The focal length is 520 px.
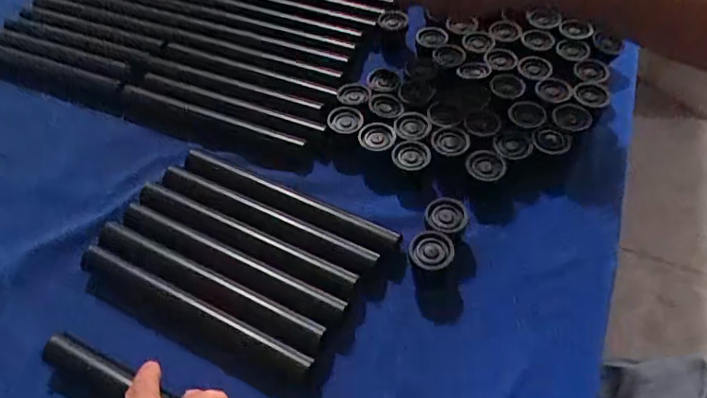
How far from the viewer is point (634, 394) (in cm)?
45.0

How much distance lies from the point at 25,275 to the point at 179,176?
0.152 metres

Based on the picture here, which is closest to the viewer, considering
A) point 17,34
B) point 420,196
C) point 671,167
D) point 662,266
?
point 420,196

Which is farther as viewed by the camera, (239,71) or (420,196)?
(239,71)

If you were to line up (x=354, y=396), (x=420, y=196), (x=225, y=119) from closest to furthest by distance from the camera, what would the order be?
(x=354, y=396)
(x=420, y=196)
(x=225, y=119)

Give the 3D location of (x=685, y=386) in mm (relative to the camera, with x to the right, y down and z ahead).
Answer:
(289, 163, 455)

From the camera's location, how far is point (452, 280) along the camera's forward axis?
41.8 centimetres

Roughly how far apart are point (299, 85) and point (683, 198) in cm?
128.8

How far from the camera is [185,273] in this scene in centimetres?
42.8

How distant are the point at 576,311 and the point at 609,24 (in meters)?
0.339

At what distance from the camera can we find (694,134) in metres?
1.407

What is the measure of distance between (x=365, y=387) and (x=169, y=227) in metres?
0.212

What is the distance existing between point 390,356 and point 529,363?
4.06 inches

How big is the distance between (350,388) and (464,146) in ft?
0.767

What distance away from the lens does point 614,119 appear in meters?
0.515

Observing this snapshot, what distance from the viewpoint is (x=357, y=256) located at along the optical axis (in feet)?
1.413

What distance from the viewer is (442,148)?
1.576ft

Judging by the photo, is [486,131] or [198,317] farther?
[486,131]

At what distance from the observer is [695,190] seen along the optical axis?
4.632ft

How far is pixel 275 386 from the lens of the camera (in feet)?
1.264

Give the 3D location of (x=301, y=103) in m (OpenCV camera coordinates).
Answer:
(-0.053, -0.097, 0.532)

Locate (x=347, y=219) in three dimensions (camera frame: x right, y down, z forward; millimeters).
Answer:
(-5, 17, 451)

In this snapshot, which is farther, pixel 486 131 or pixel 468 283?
pixel 486 131
